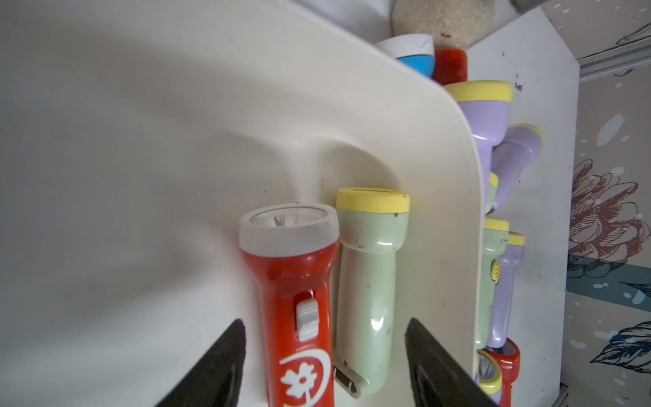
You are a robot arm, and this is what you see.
In camera coordinates, the red flashlight at (x=292, y=282) has a depth of 10 centimeters.
To line the gripper up with the pale green flashlight at (x=370, y=282), it needs to move 3 centimeters to the right.
The forward offset of the pale green flashlight at (x=370, y=282) from the gripper's fingertips along the tool axis is 4 centimeters.
